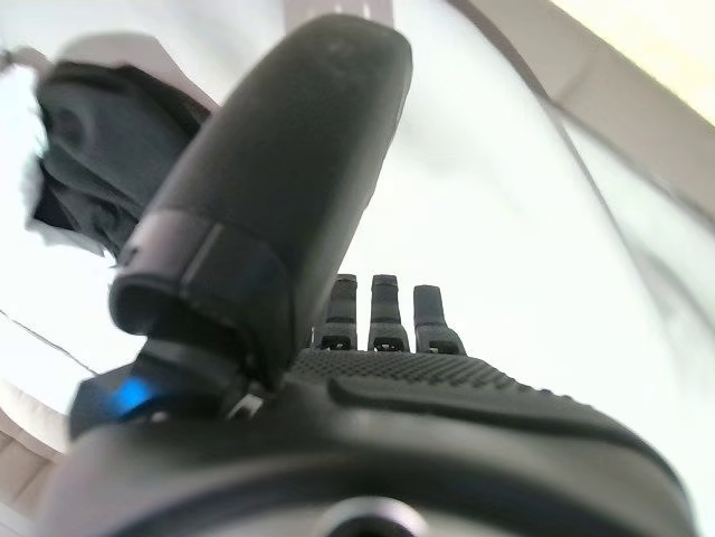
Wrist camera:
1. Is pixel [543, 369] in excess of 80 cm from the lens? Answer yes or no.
No
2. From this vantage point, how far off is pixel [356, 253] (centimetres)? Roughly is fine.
33 cm
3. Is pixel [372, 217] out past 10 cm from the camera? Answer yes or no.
Yes
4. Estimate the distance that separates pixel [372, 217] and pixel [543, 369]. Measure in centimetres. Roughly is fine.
22 cm
